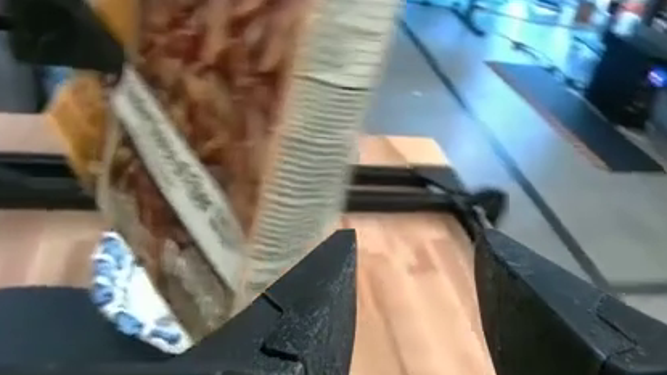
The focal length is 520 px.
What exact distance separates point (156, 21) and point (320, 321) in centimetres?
20.0

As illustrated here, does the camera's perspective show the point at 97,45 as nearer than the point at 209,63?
No

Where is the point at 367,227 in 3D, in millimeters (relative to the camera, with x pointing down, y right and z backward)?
(46, 40, -606)

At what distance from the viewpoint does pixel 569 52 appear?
4.21 m

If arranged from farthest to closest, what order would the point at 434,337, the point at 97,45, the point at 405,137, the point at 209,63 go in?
the point at 405,137, the point at 434,337, the point at 97,45, the point at 209,63

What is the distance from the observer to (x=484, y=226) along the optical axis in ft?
2.05

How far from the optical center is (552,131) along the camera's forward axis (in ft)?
9.85

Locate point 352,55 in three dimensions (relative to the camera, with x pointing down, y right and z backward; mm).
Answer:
(-39, 6, -156)

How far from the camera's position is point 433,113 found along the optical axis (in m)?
2.91

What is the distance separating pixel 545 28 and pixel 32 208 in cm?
500.6

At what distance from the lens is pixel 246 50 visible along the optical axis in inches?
7.00

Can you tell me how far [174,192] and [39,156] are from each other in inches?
17.36

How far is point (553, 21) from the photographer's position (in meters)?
4.57

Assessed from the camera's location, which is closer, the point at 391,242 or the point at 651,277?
the point at 391,242

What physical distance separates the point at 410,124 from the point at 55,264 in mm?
2380

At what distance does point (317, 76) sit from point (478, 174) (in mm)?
2388

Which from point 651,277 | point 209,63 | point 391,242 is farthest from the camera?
point 651,277

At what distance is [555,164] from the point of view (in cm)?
265.9

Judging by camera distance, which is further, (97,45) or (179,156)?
(97,45)

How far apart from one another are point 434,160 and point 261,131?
598 mm

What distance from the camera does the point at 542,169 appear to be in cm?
258.3

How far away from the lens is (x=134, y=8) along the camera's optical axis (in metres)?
0.25

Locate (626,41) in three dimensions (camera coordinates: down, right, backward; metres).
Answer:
(-0.959, 1.919, -3.242)
